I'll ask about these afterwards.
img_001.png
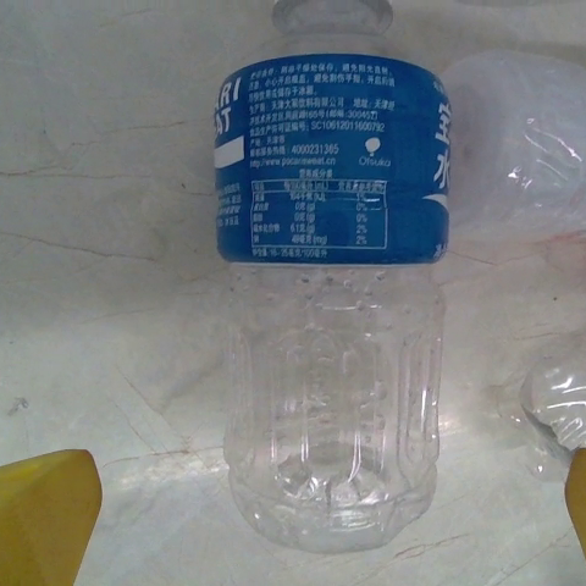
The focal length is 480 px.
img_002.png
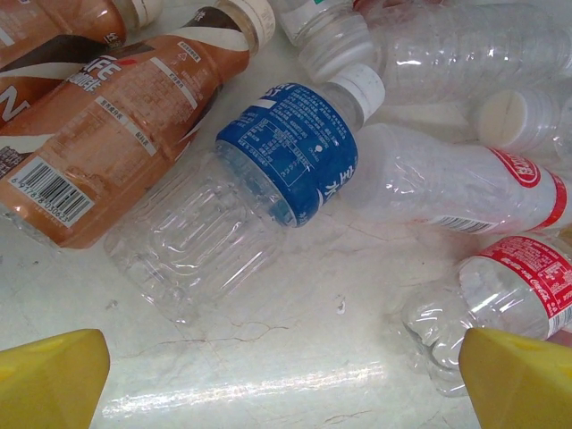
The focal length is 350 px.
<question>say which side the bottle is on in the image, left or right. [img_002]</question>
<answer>left</answer>
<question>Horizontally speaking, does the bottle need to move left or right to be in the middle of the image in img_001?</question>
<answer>left</answer>
